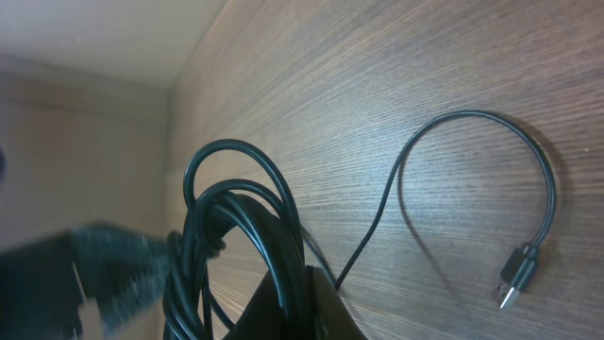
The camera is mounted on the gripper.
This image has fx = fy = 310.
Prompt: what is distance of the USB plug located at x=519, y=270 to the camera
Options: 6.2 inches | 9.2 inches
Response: 6.2 inches

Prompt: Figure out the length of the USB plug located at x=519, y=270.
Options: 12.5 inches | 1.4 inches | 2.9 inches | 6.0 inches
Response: 1.4 inches

